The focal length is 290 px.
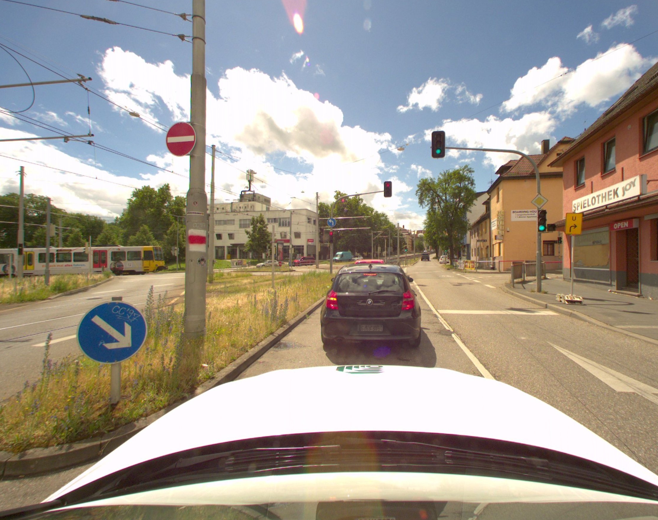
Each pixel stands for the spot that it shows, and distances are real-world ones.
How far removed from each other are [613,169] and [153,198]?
82864 mm

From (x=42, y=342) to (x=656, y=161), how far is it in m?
16.5

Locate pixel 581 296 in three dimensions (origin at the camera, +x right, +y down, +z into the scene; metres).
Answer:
(8.67, 1.25, 9.10)

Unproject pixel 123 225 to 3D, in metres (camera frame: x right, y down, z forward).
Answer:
(-48.85, -8.12, 74.20)

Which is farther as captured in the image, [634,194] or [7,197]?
[7,197]

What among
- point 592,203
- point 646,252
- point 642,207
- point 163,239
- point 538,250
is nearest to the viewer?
point 642,207

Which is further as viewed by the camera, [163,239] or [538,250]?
[163,239]

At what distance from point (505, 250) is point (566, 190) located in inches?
464

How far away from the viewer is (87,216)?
86587 millimetres

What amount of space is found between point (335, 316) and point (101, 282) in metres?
20.7

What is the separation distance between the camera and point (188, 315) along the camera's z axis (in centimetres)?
526

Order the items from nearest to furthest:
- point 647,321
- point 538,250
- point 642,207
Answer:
point 647,321, point 642,207, point 538,250

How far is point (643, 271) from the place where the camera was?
8746 mm

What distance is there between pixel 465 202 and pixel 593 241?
2510cm

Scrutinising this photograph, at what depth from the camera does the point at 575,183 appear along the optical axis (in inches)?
510

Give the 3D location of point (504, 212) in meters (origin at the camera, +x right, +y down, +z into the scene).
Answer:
(15.92, -4.24, 24.61)

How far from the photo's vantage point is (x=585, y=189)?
12.1m

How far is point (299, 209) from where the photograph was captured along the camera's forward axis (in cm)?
7030

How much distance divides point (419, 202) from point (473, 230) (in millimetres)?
10614

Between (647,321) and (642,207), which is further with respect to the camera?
(642,207)

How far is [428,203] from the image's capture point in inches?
1503

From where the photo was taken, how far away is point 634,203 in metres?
8.14

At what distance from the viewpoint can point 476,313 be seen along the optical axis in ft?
24.3
